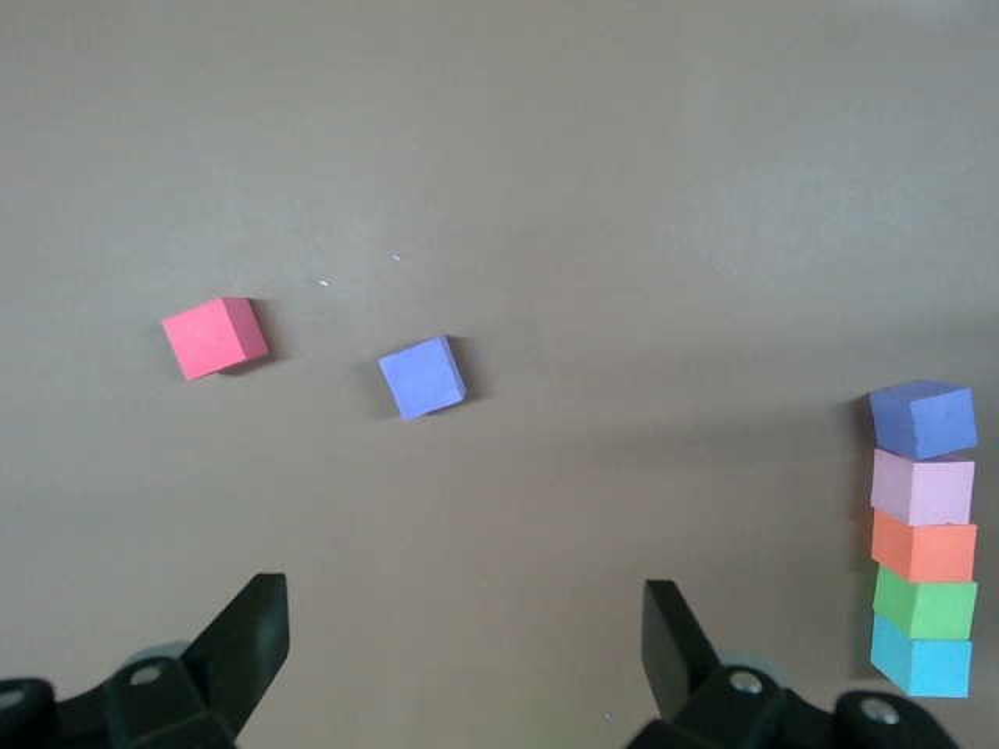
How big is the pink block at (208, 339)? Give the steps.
True size ≈ 7.8 cm
Edge pixels: (175, 352), (256, 321)
Size in pixels = √((256 − 175)² + (352 − 321)²) = 87 px
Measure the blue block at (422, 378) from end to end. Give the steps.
True size ≈ 6.3 cm
Edge pixels: (392, 390), (457, 366)
Size in pixels = √((457 − 392)² + (390 − 366)²) = 69 px
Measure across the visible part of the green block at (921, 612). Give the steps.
True size ≈ 5.6 cm
Edge pixels: (917, 638), (927, 584)
Size in pixels = √((927 − 917)² + (638 − 584)²) = 55 px
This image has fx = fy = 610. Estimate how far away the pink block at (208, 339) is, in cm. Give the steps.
Distance from the camera = focal length × true size ÷ size in pixels = 610 × 7.8 ÷ 87 = 54.7 cm
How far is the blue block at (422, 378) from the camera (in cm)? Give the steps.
Distance from the camera = focal length × true size ÷ size in pixels = 610 × 6.3 ÷ 69 = 55.7 cm
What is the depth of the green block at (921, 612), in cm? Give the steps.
Distance from the camera = focal length × true size ÷ size in pixels = 610 × 5.6 ÷ 55 = 62.1 cm
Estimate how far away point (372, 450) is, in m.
0.622
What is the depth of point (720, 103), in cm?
58.4
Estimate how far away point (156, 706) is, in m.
0.099
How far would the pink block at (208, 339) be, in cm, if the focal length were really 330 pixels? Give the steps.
Distance from the camera = focal length × true size ÷ size in pixels = 330 × 7.8 ÷ 87 = 29.6 cm
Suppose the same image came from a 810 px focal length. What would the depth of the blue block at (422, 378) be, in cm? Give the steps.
Distance from the camera = focal length × true size ÷ size in pixels = 810 × 6.3 ÷ 69 = 74.0 cm
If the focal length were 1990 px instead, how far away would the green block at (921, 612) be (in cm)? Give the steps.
Distance from the camera = focal length × true size ÷ size in pixels = 1990 × 5.6 ÷ 55 = 202.6 cm
